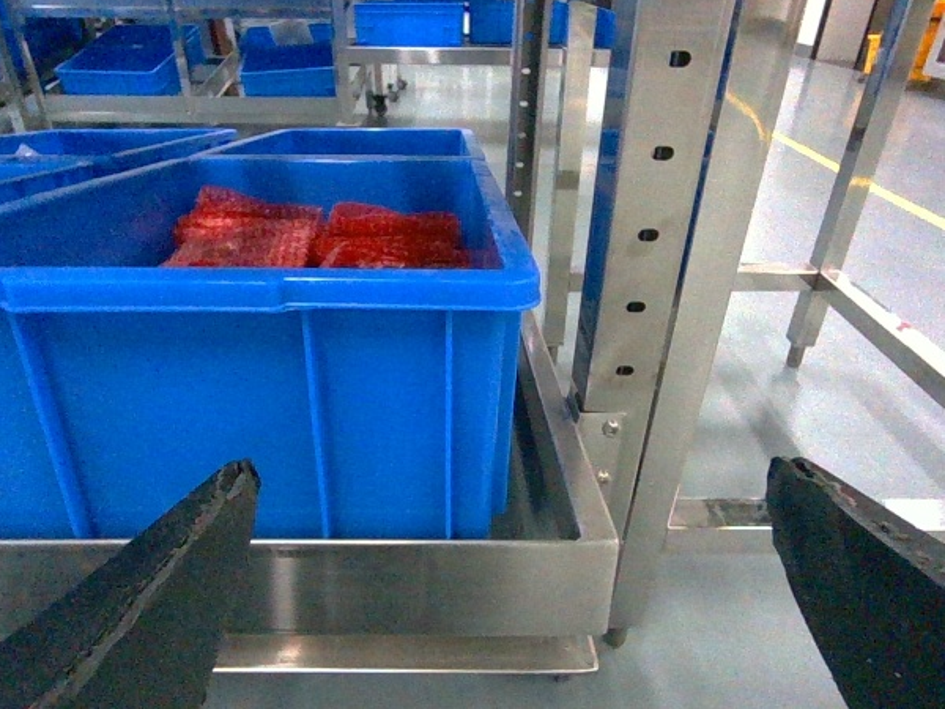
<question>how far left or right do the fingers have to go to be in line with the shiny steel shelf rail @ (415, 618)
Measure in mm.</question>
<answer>32 mm to the left.</answer>
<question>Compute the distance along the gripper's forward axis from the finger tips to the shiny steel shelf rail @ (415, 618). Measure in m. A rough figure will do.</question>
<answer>0.15 m.</answer>
